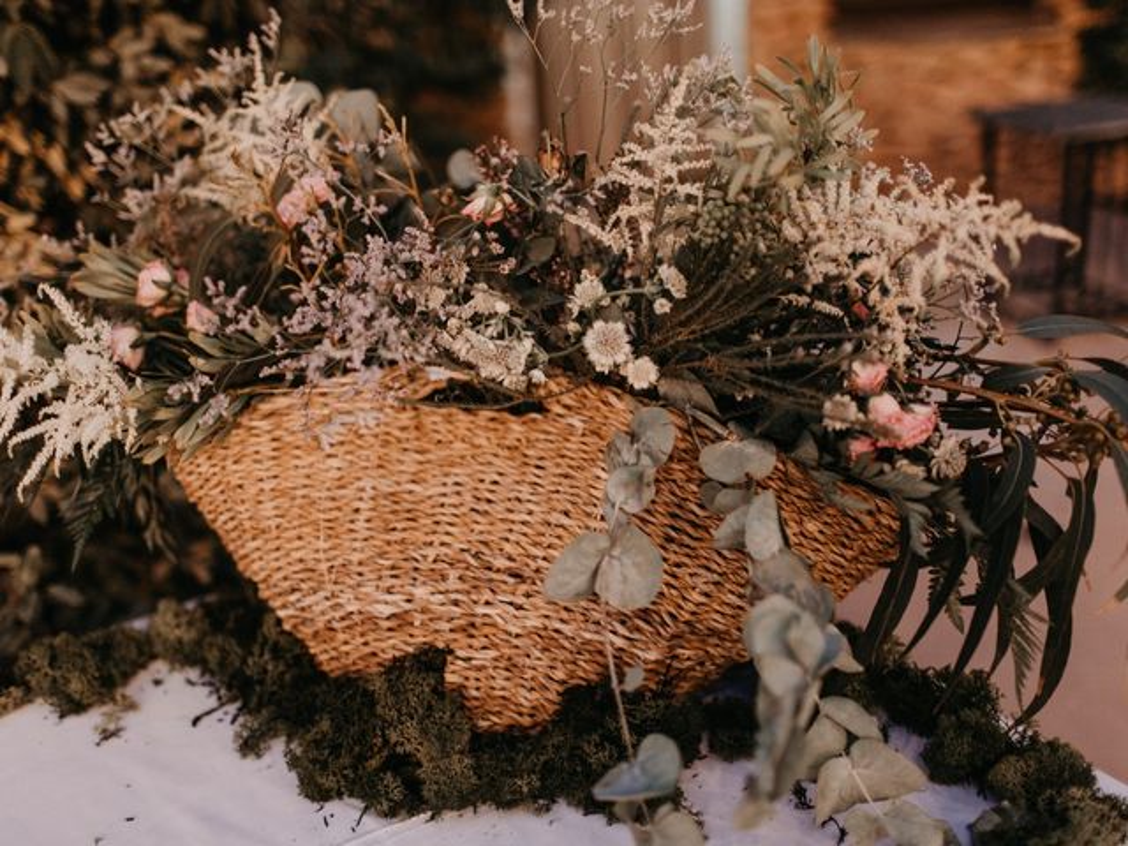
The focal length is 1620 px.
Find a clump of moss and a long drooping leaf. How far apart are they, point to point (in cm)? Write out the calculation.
Clump of moss: at (81, 667), depth ≈ 114.4 cm
Long drooping leaf: at (1063, 589), depth ≈ 93.2 cm
Gap in the image plane ≈ 63.3 cm
Depth gap = 114.4 - 93.2 = 21.2 cm
Straight-line distance = sqrt(gap in the image plane^2 + depth gap^2) = sqrt(63.3^2 + 21.2^2) = 66.8 cm
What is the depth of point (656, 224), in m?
0.973
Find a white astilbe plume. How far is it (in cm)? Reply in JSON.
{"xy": [908, 251], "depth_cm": 92.5}
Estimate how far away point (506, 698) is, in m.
1.036
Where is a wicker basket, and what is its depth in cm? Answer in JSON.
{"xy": [487, 540], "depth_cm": 98.9}
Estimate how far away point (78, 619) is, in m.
1.454
